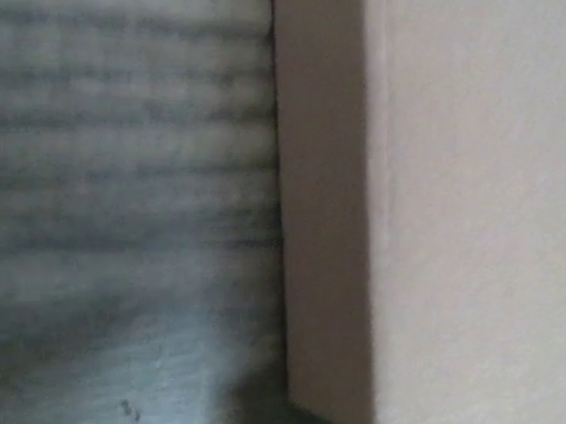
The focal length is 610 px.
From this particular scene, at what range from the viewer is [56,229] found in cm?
11.4

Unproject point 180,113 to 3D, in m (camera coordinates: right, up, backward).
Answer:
(-0.022, 0.021, -0.130)

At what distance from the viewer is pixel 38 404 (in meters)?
0.11

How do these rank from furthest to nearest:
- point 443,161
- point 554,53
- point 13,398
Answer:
point 554,53 → point 443,161 → point 13,398

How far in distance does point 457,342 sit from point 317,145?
51 millimetres

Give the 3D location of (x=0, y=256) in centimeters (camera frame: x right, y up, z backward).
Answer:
(-5.2, -0.8, -10.8)

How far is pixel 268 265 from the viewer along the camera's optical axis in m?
0.14

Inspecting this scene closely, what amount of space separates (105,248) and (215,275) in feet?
0.09

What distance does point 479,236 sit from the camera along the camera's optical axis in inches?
5.35

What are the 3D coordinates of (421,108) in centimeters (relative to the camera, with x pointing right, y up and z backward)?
(2.7, 2.0, -12.6)

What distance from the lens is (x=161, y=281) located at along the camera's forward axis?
12.7 centimetres

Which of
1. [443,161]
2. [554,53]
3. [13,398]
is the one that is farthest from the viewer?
[554,53]

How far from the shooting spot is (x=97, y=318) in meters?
0.12

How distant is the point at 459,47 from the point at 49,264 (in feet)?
0.31

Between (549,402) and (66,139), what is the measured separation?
0.13 m

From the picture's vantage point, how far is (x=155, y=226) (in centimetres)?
12.6

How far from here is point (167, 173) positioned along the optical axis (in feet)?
0.42

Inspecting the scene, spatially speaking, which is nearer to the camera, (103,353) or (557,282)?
(103,353)

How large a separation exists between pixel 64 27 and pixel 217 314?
6.7cm

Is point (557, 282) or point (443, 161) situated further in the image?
point (557, 282)

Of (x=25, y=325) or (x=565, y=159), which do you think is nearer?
(x=25, y=325)

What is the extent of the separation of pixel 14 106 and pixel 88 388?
5.6cm

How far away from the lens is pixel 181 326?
5.11 inches
